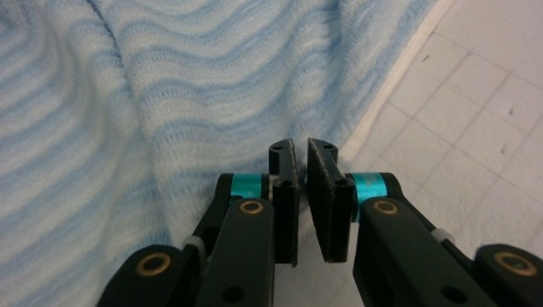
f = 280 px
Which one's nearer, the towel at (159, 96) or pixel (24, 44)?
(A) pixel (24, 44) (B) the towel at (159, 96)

(B) the towel at (159, 96)

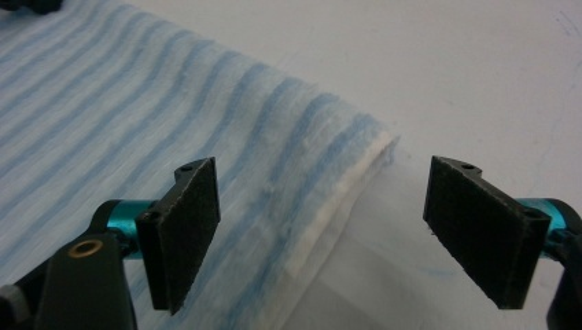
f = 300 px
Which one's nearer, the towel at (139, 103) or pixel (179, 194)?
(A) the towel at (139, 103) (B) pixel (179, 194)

(B) pixel (179, 194)

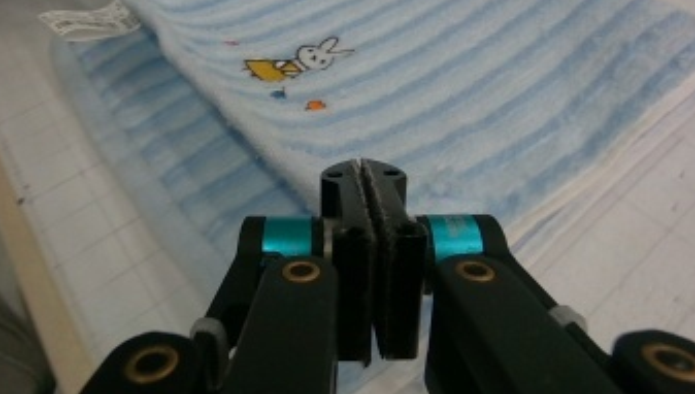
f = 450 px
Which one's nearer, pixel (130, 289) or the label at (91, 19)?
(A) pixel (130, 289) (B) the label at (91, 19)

(A) pixel (130, 289)

